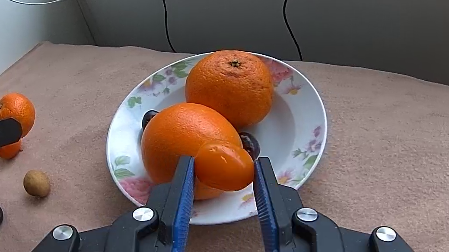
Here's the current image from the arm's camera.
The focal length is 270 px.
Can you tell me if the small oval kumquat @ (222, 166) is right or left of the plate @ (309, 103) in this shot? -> left
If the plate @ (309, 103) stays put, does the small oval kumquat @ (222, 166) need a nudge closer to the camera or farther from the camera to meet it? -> farther
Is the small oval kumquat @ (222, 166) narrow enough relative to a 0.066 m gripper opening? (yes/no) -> Yes.
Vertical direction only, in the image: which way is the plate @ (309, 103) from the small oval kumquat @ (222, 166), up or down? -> up
